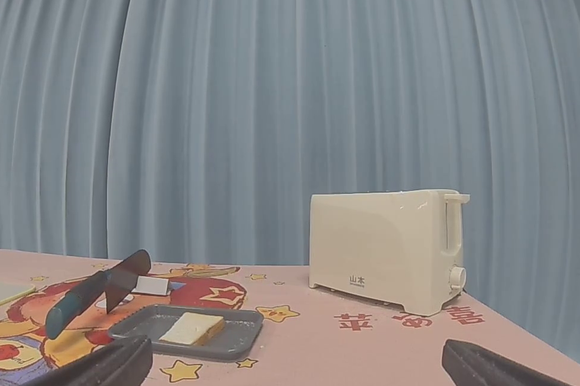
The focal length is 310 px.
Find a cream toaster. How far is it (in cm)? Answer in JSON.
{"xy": [386, 247], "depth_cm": 40.5}
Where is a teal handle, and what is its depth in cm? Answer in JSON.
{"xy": [96, 292], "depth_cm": 31.2}
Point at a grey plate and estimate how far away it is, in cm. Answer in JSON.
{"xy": [233, 339], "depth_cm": 30.6}
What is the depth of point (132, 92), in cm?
123.1
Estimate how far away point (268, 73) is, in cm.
121.6
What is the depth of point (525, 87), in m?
1.15
